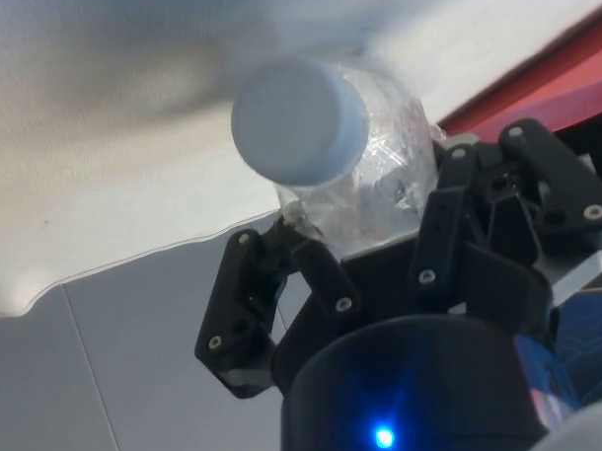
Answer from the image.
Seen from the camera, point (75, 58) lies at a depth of 5.6 in.
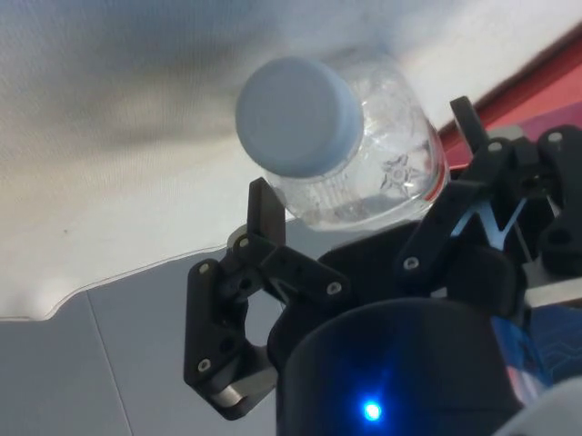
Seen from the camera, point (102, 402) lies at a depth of 47.4 in.
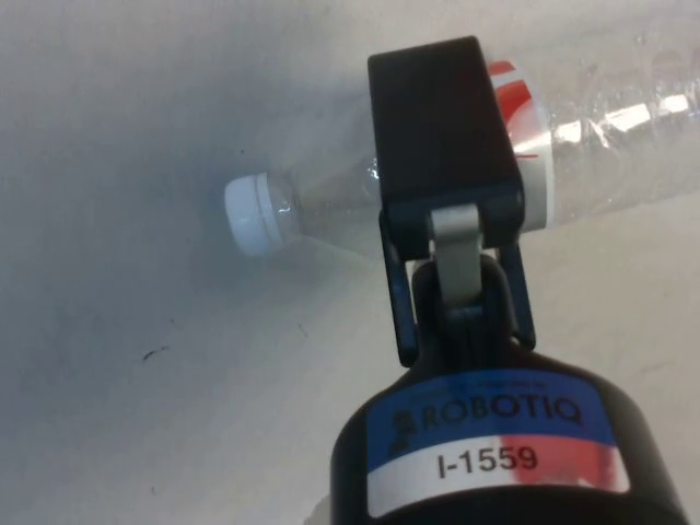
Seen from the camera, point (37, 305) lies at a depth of 12.8 in.
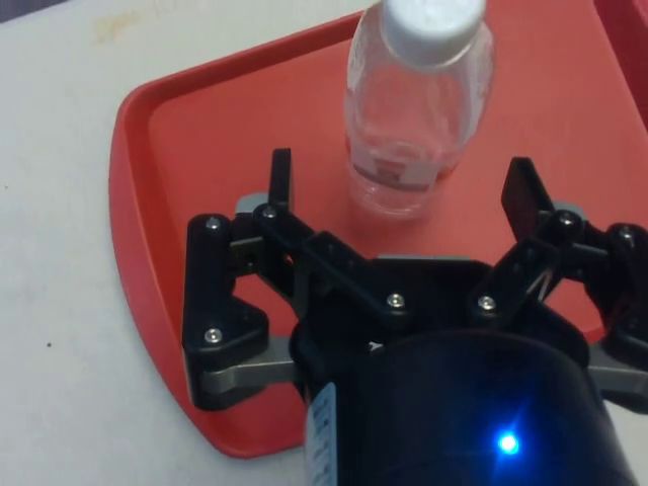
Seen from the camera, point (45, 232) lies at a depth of 17.1 in.
